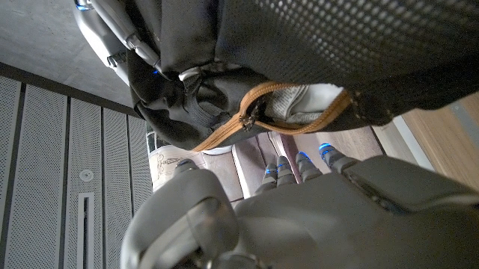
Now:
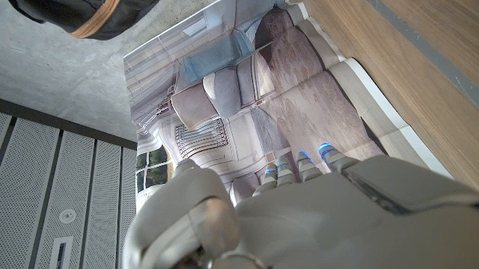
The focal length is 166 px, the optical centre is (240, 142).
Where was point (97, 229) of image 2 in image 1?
[113, 186]
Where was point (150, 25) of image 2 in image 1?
out of view
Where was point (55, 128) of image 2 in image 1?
[63, 95]
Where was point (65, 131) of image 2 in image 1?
[72, 98]
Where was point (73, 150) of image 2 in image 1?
[83, 116]
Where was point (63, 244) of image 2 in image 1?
[87, 198]
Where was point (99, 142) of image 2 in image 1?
[105, 109]
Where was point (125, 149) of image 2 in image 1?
[130, 116]
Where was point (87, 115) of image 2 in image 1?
[91, 82]
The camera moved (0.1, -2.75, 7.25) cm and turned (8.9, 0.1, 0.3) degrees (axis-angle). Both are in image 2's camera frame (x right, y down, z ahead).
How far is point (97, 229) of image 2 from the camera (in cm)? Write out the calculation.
Match in image 1: (113, 186)
Lens distortion: small, but non-square pixels can throw off triangulation
Depth ≈ 106.1 cm
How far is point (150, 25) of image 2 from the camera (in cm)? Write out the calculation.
Match in image 1: out of view, so can't triangulate
Depth ≈ 82.3 cm
